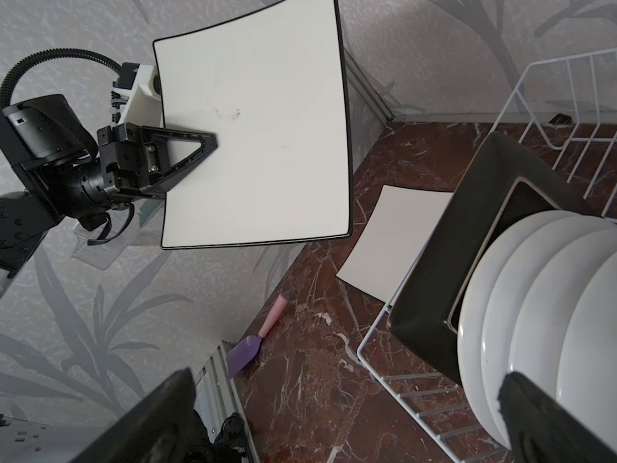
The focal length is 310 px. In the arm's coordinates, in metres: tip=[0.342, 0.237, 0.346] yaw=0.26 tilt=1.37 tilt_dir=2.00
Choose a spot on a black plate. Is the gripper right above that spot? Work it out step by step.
Black plate: at (437, 269)
Going straight down, the gripper lands: below the image
Error right in the image ≈ -0.004 m
Error up in the image ≈ 0.121 m
Image right, in the arm's axes = (cos(yaw), sin(yaw)) = (cos(0.26), sin(0.26)) = (0.966, 0.257)
Image up, in the arm's axes = (-sin(yaw), cos(yaw)) = (-0.257, 0.966)
Move = error right × image right + error up × image up = -0.004 × (0.966, 0.257) + 0.121 × (-0.257, 0.966) = (-0.035, 0.116) m
Target = tip + move = (0.342, 0.237) + (-0.035, 0.116) = (0.307, 0.353) m
Distance to move = √((-0.035)² + 0.116²) = 0.121 m
Lined up (within 0.02 m)? 0.121 ≥ 0.02, so no
